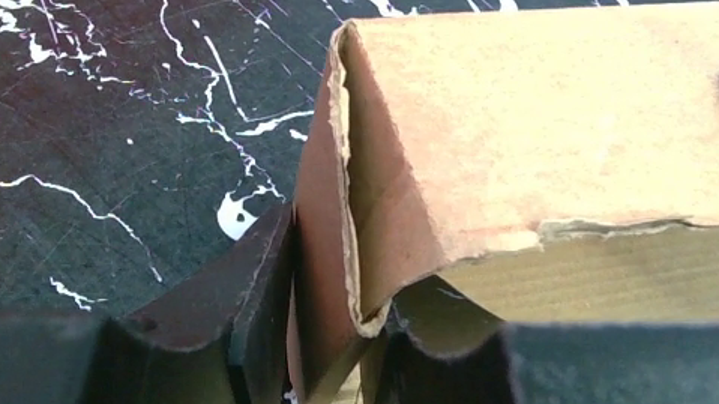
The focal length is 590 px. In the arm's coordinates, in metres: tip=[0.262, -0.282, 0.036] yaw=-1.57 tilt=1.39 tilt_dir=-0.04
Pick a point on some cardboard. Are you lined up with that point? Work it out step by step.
Cardboard: at (554, 149)
Spot straight below the gripper: (320, 222)
Gap right in the image ~ 0.024 m
Gap up in the image ~ -0.015 m (measured parallel to the ground, though from here the point appears above the landing spot)
Image right, in the arm's axes = (cos(yaw), sin(yaw)) = (cos(-1.57), sin(-1.57)) = (0.001, -1.000)
Image up, in the arm's axes = (-sin(yaw), cos(yaw)) = (1.000, 0.001)
Move = gap right * image right + gap up * image up = 0.024 * (0.001, -1.000) + (-0.015) * (1.000, 0.001) = (-0.015, -0.024) m
Target = tip + move = (0.262, -0.282) + (-0.015, -0.024) = (0.247, -0.306) m
Distance to move = sqrt((-0.015)**2 + (-0.024)**2) = 0.028 m
Lined up (within 0.02 m)? 0.028 >= 0.02, so no
